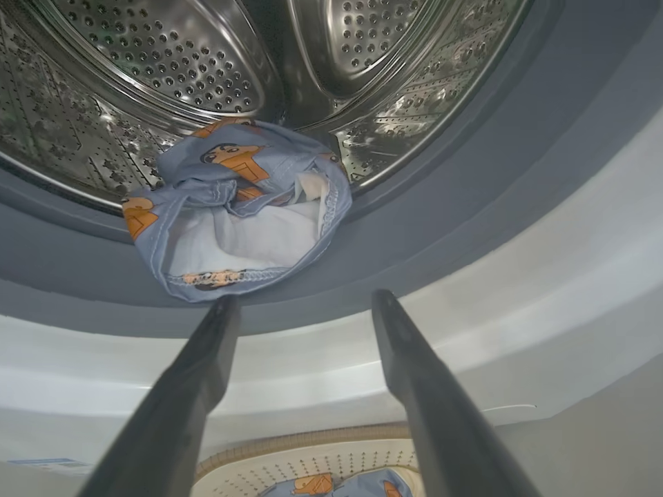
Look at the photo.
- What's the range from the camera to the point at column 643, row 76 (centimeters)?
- It's 10.0 cm away.
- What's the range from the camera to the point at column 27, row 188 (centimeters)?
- It's 17.2 cm away.
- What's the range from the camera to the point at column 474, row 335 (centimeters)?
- It's 21.1 cm away.
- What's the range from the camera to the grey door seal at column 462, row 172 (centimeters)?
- It's 16.8 cm away.
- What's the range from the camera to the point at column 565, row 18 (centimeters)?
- It's 12.5 cm away.
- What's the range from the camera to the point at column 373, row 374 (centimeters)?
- It's 23.7 cm away.
